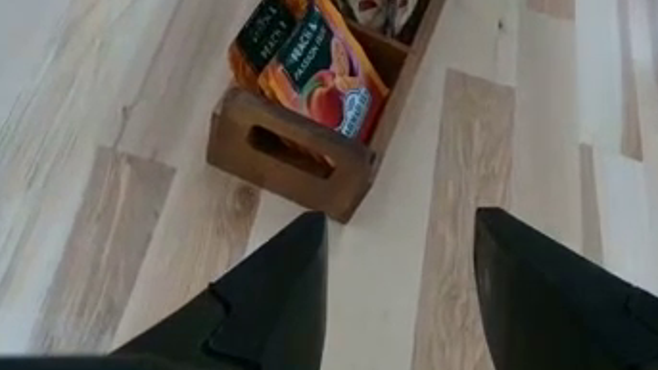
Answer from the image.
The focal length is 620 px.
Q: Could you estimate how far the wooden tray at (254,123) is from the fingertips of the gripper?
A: 17.5 cm
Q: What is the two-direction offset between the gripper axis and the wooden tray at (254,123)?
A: 5.3 cm left / 3.5 cm down
